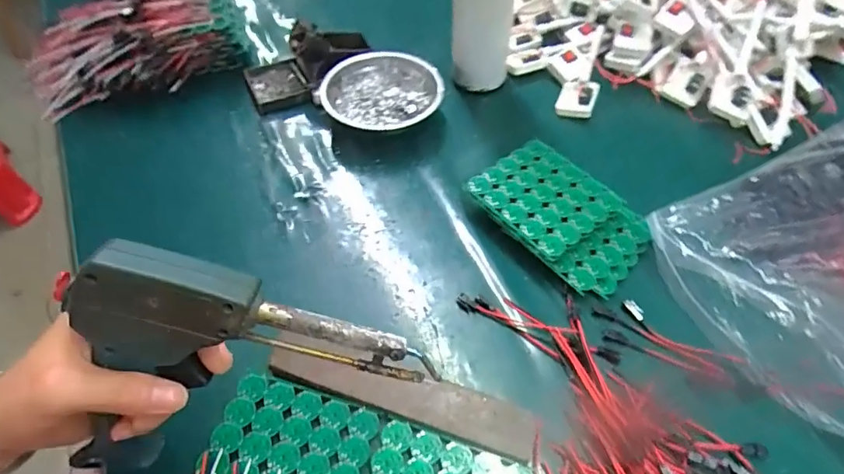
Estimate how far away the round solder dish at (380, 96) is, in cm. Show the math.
Opposite edges: (317, 90), (444, 90)
Real span ≈ 13.7 cm
Span in pixels = 444 - 317 = 127 px
Focal length ≈ 490 px
Depth = focal length * real span / span in pixels = 490 * 13.7 / 127 = 52.9 cm
